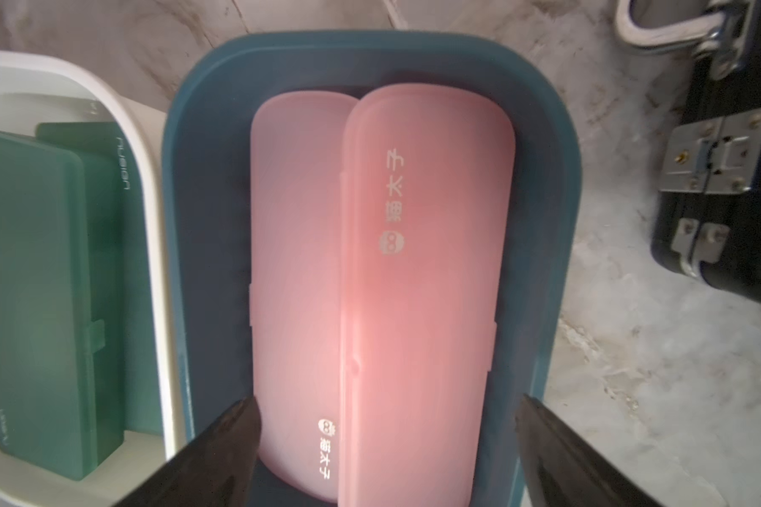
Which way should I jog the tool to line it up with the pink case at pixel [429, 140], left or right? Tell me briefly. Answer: The pink case at pixel [429, 140]? right.
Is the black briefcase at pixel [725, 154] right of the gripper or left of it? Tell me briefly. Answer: Right.
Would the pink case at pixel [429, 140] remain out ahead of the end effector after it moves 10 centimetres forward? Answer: No.
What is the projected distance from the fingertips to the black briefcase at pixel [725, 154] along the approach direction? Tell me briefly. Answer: The black briefcase at pixel [725, 154] is 5.5 centimetres ahead.
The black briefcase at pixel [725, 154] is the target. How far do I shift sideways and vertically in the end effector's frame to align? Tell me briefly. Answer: You'd move 13.3 centimetres right and 7.0 centimetres up.
